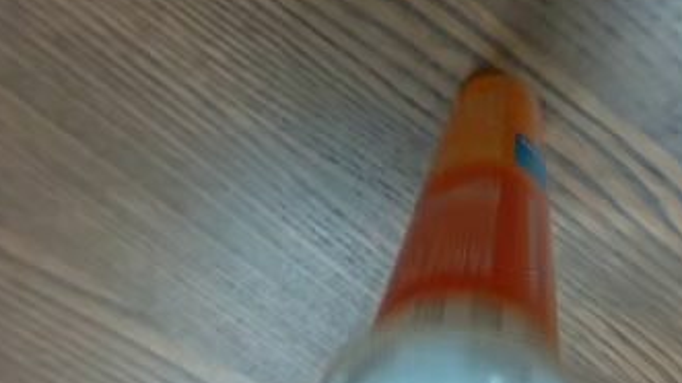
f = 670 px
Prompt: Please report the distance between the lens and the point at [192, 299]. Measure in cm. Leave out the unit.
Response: 24.9

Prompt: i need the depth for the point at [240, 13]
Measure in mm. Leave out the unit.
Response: 203

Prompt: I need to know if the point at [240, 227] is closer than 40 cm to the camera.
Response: yes

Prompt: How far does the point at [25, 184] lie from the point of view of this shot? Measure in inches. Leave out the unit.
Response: 9.7

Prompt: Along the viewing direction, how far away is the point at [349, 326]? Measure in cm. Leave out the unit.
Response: 23.7

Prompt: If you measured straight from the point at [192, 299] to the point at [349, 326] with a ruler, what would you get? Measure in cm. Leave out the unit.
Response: 5.8

